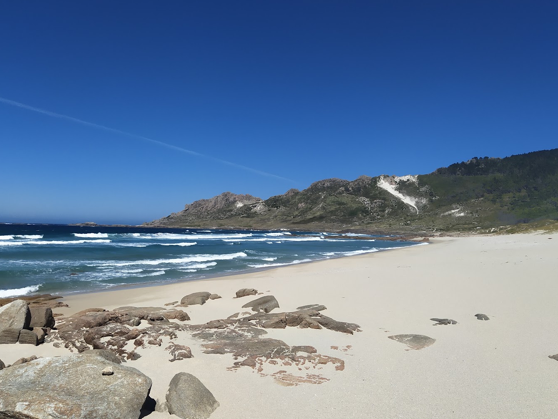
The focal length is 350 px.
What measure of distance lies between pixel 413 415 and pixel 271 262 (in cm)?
2299

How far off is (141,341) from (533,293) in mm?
10920

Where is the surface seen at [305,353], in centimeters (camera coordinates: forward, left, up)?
(606, -45, -248)

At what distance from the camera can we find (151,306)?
10.9 meters

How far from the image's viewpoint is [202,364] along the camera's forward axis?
220 inches

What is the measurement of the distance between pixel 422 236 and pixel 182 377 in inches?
3016

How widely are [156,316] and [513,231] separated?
199 feet

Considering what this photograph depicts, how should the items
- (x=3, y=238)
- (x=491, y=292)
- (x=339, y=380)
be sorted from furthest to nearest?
1. (x=3, y=238)
2. (x=491, y=292)
3. (x=339, y=380)

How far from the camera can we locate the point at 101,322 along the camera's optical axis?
7744 mm

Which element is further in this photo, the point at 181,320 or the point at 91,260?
the point at 91,260

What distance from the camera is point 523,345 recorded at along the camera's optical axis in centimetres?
633

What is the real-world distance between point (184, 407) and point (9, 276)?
18569mm

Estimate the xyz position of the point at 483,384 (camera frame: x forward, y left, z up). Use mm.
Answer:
(4834, -2827, -2432)

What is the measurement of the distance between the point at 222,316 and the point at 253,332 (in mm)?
2344

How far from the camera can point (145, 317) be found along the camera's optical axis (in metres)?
8.38

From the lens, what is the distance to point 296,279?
52.5 feet

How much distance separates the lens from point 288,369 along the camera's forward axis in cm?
539

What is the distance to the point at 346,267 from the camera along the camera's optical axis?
67.8 ft

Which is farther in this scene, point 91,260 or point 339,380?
point 91,260

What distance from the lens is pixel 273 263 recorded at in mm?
26640

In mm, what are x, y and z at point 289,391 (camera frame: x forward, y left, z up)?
(4661, -137, -2419)

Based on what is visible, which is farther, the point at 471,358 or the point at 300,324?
the point at 300,324

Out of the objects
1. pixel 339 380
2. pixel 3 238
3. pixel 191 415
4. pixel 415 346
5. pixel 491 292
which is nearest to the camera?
pixel 191 415
